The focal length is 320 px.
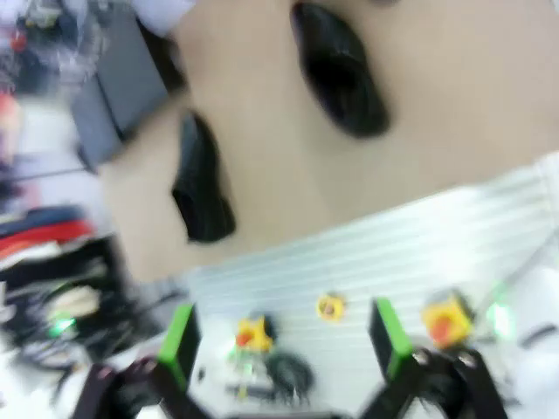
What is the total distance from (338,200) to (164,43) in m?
0.510

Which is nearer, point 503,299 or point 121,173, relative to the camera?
point 503,299

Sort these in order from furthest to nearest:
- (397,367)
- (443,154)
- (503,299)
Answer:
(503,299) → (443,154) → (397,367)

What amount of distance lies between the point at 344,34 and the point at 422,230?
1.208ft

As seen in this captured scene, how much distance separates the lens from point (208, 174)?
1.904 feet

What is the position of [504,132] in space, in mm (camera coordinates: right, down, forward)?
(293, -109, 329)

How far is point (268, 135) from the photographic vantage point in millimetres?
537

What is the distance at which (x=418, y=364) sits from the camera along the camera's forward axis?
0.295 feet

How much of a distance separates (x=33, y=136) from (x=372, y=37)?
12.027ft

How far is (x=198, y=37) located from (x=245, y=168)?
310 mm

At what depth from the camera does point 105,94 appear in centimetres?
68.0

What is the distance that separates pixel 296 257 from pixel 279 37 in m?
0.471

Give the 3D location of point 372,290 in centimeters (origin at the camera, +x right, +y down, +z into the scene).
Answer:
(19.5, 15.5, 63.3)

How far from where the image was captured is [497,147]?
33.9cm

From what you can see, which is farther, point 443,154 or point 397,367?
point 443,154

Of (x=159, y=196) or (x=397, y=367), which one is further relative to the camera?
(x=159, y=196)

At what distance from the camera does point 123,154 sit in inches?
32.41

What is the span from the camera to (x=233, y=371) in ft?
2.738

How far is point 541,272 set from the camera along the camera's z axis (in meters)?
0.406

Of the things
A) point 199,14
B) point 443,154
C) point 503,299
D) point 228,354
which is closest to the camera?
point 443,154

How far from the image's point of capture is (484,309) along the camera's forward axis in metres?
0.485

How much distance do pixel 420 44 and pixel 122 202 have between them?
85.9 centimetres

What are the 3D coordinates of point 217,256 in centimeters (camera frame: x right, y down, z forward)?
(-13.1, 8.6, 67.1)
